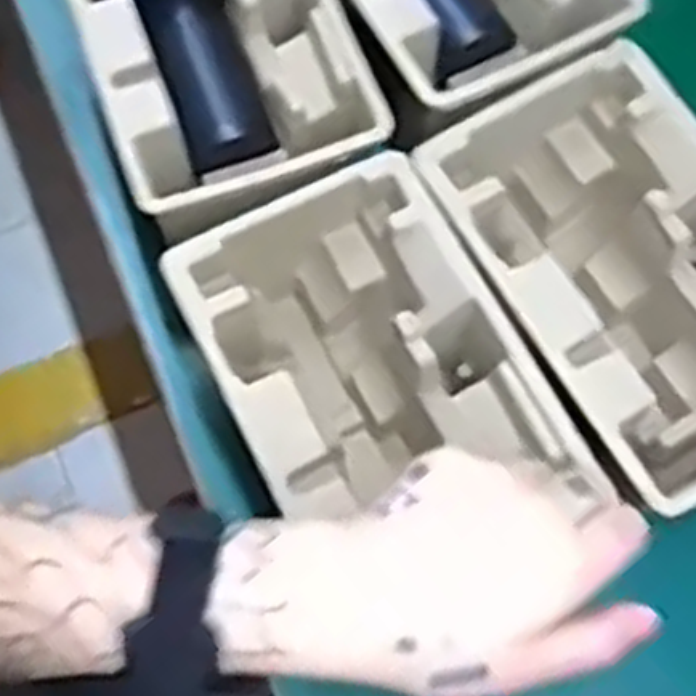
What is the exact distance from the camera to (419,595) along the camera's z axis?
426mm

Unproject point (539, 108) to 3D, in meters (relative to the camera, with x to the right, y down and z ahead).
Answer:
(0.112, -0.141, 0.688)

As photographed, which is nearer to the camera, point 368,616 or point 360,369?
point 368,616

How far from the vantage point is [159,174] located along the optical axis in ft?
2.056

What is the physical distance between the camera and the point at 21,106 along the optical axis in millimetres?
1612

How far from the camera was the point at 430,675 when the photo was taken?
43.0cm

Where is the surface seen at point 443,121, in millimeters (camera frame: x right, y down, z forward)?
(52, -126, 646)

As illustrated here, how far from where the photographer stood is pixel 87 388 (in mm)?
1482

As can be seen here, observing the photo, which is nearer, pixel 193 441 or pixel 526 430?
pixel 526 430

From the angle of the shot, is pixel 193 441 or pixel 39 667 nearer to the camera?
pixel 39 667

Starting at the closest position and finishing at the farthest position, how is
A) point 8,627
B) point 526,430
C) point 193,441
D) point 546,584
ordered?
point 8,627
point 546,584
point 526,430
point 193,441

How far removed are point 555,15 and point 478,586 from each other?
383 mm

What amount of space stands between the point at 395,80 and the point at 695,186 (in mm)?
169

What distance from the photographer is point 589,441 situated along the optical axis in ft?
1.913

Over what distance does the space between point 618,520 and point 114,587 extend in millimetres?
193

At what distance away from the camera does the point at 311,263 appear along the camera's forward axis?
2.193 feet

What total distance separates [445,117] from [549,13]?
0.328 feet

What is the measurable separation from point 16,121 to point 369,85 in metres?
1.095

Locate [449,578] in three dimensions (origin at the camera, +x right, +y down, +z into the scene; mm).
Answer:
(35, 81, 430)

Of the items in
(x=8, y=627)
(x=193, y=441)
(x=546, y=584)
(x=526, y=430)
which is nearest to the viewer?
(x=8, y=627)

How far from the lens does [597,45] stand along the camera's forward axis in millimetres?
642

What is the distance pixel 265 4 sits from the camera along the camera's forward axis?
2.226ft
